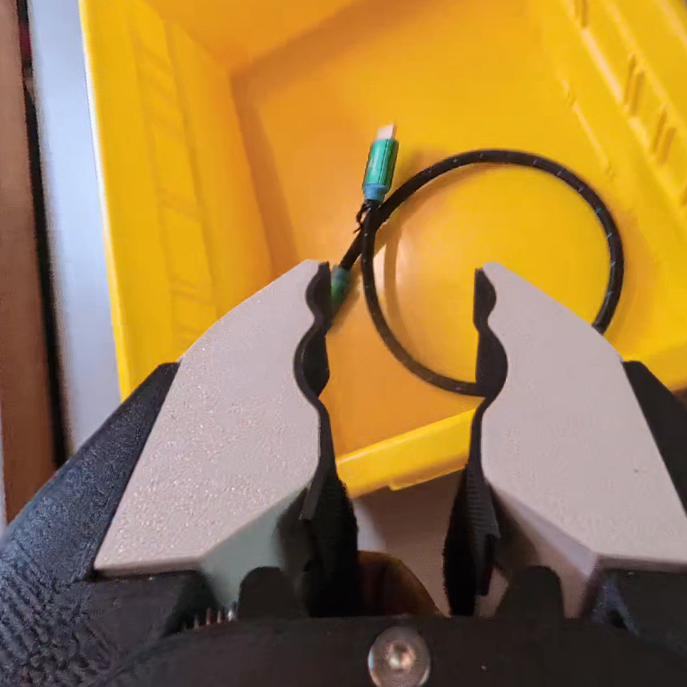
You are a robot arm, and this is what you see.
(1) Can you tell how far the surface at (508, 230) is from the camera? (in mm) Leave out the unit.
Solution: 242
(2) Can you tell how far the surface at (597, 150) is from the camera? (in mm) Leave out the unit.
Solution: 226
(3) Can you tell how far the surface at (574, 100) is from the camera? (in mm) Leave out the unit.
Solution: 233
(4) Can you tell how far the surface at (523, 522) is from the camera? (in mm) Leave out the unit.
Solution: 66
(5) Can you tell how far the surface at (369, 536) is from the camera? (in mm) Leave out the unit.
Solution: 253
